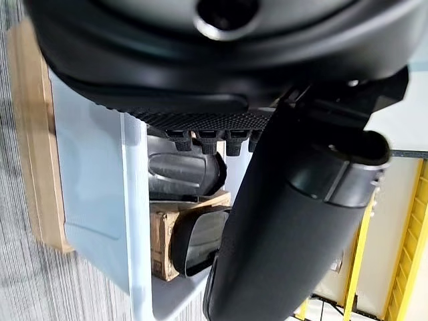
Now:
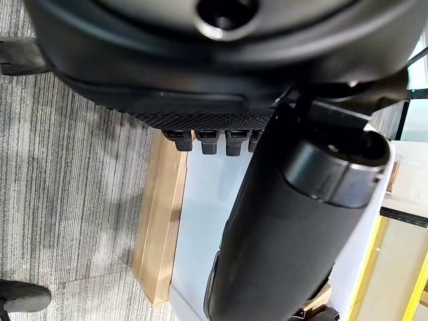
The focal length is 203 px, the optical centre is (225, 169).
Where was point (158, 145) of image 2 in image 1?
[16, 85]
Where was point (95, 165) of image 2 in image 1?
out of view
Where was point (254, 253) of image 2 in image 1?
on the gripper
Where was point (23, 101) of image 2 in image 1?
out of view
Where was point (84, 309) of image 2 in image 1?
out of view
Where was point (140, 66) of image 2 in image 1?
on the gripper
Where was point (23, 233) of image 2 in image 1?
out of view
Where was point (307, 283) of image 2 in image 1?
on the gripper
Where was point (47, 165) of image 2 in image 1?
out of view
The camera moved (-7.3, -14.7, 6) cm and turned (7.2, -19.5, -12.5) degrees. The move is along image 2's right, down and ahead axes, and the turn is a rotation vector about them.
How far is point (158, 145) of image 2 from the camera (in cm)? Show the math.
Match in image 1: (16, 85)
Lens distortion: too large to triangulate
Depth ≈ 57.1 cm
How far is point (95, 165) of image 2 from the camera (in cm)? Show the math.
Match in image 1: out of view, so can't triangulate
Depth ≈ 50.6 cm
